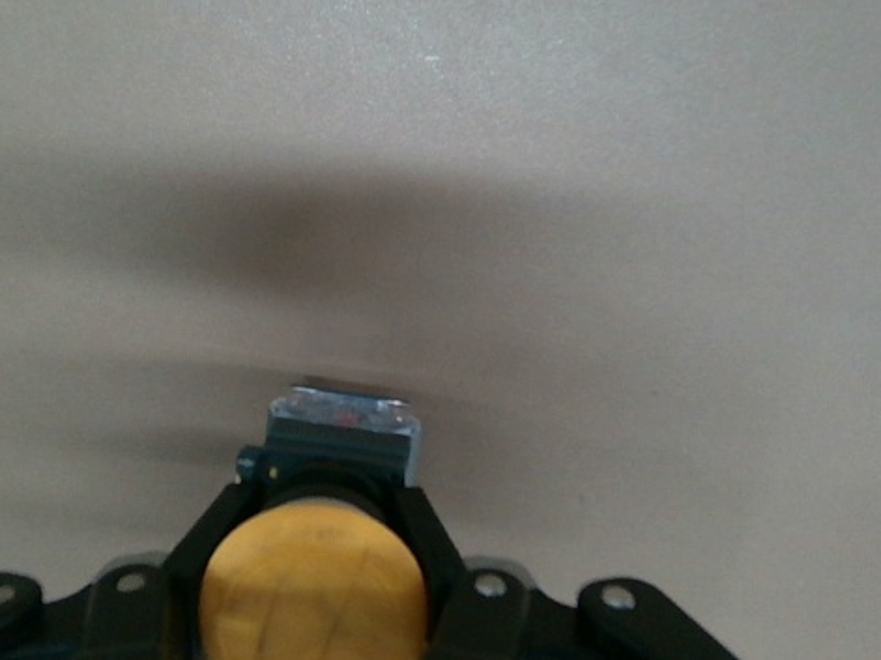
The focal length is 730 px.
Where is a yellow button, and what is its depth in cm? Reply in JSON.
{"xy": [311, 612], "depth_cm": 11.8}
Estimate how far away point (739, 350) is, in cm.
20.2
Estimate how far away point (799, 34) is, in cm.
18.7
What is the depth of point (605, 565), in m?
0.216
